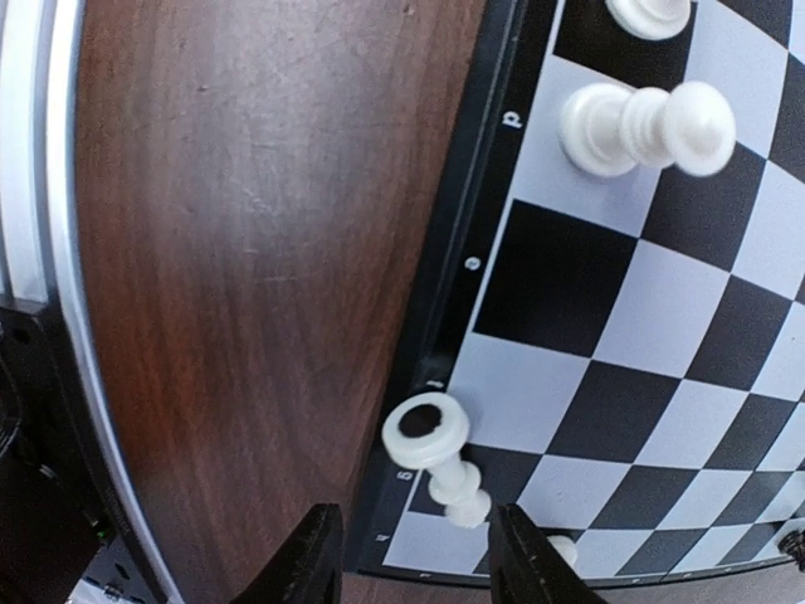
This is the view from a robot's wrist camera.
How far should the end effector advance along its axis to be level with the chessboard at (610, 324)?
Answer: 0.9 in.
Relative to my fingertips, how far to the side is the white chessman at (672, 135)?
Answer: Right 1.3 in.
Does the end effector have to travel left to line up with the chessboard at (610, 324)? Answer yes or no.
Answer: No.
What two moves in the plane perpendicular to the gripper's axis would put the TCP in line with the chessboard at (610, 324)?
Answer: Right 1.8 in, up 1.7 in.
